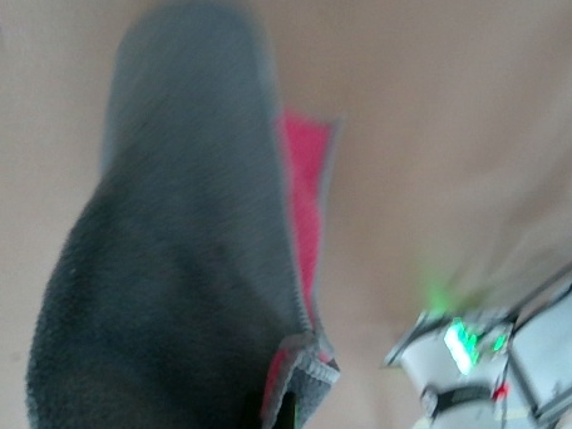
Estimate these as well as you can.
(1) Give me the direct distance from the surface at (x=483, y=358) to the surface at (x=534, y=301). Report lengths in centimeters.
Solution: 14 cm.
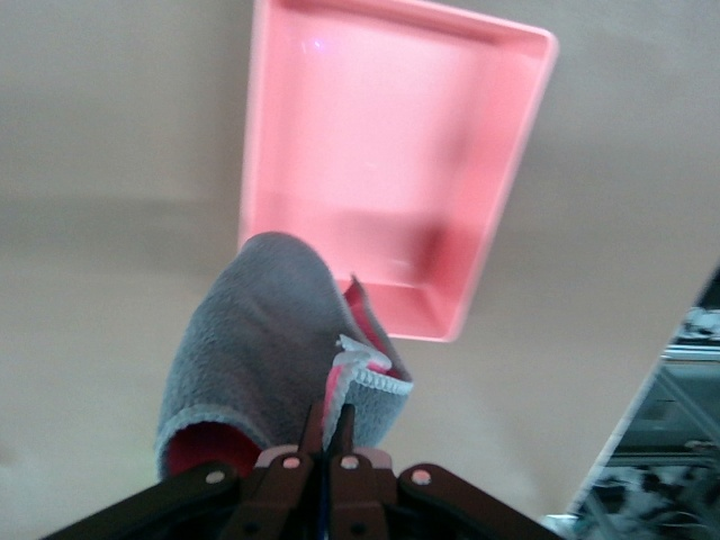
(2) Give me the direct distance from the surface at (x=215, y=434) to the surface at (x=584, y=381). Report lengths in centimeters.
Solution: 67 cm.
